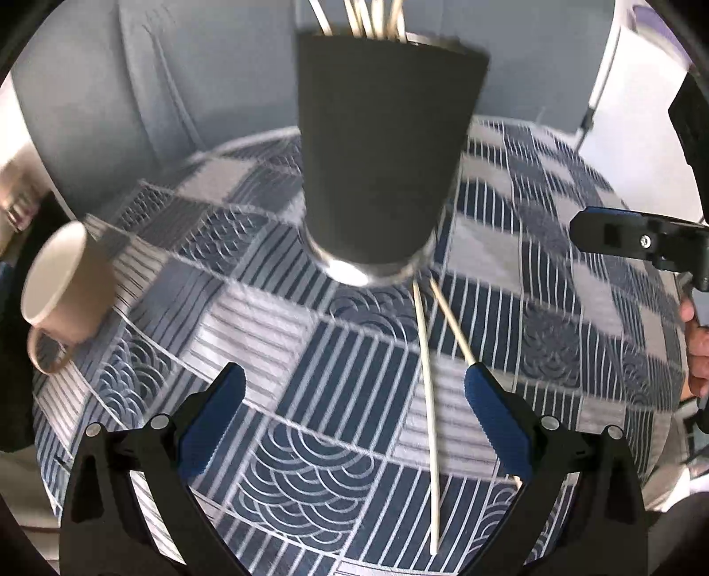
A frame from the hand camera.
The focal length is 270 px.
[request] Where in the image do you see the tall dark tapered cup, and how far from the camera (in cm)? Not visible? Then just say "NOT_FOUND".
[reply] (381, 151), 12 centimeters
